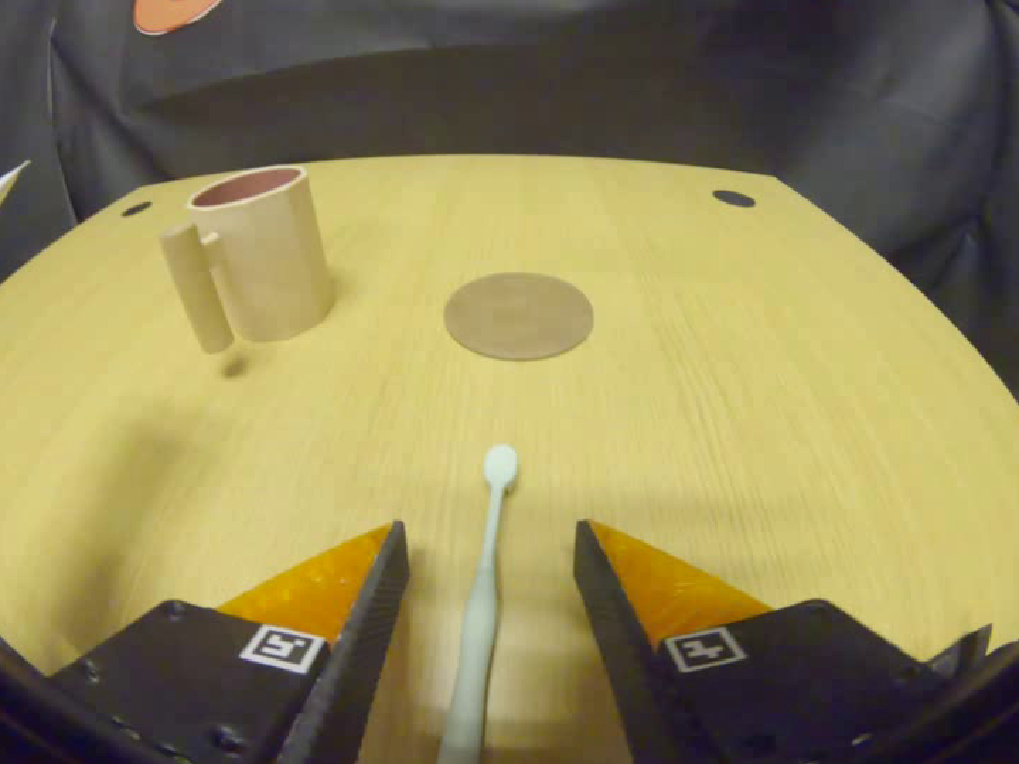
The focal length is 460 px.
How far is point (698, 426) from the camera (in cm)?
20.3
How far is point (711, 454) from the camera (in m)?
0.189
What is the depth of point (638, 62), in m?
0.483
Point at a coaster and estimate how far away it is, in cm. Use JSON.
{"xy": [514, 314], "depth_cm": 27.7}
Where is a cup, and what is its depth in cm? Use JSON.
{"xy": [244, 255], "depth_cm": 21.7}
